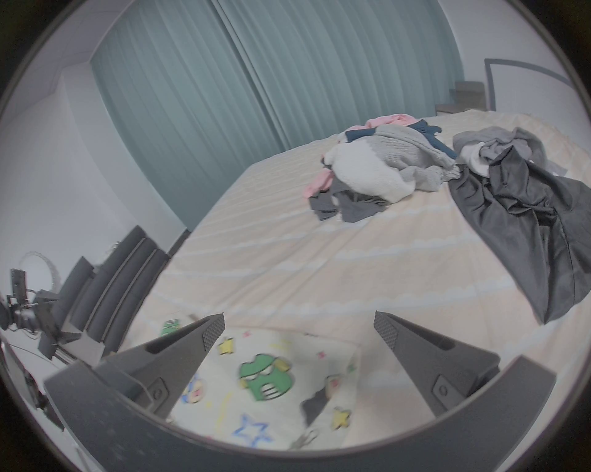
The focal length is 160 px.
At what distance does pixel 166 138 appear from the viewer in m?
1.133

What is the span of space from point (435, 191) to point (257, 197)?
50.6 cm

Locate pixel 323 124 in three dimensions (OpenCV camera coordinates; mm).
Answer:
(215, -864, 1067)

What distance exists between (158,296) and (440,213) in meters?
0.672

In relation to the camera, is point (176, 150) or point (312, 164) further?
point (176, 150)

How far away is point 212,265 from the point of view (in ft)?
1.123

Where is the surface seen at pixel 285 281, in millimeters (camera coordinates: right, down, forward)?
(-15, 67, 229)

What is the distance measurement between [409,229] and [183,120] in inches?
69.56

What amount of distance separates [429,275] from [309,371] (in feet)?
0.557

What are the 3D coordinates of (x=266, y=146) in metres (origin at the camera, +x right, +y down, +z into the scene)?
(-0.245, -0.757, 1.221)

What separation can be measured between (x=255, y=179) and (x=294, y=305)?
2.279 ft

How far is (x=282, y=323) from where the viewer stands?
0.183 m

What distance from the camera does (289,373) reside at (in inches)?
4.83

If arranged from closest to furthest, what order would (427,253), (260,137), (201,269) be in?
(427,253) → (201,269) → (260,137)

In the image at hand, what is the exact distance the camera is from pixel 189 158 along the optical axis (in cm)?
130.3

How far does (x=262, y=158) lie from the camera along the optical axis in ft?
4.251

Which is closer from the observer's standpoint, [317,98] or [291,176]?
[291,176]

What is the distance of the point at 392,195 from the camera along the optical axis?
24.1 centimetres

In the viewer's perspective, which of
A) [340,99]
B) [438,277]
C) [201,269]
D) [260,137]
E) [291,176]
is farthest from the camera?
[260,137]

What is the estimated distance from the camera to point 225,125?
1.101 meters

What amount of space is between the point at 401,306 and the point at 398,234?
0.111 m

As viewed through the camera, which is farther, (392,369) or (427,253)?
(427,253)

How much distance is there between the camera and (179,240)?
5.830ft
